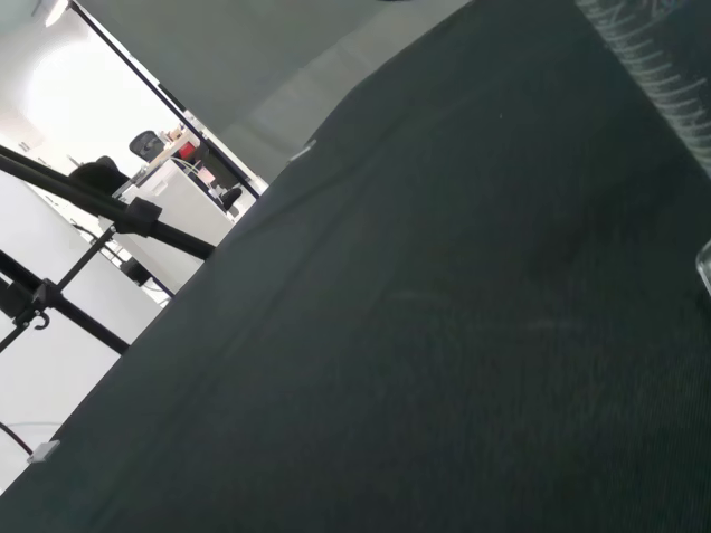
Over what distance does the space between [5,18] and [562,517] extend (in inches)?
297.37

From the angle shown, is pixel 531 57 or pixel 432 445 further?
pixel 531 57

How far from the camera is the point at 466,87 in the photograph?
488 millimetres

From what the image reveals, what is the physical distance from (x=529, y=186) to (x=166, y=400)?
255mm

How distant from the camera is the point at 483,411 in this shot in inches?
7.74

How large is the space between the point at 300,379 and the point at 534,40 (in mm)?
291

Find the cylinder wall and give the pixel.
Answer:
(657, 65)

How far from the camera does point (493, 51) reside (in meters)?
0.514

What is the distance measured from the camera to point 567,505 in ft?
0.497

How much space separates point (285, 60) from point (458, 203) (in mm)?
1728

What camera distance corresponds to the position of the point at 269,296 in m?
0.431

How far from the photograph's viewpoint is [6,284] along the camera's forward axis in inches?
30.26

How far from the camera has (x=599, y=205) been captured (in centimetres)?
23.9

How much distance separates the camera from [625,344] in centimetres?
17.7

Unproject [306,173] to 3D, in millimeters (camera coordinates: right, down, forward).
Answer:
(-47, -90, 662)

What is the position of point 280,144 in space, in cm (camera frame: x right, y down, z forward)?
(-25.7, -41.6, 233.0)

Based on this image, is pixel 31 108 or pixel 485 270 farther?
pixel 31 108

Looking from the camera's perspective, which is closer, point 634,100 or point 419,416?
point 419,416
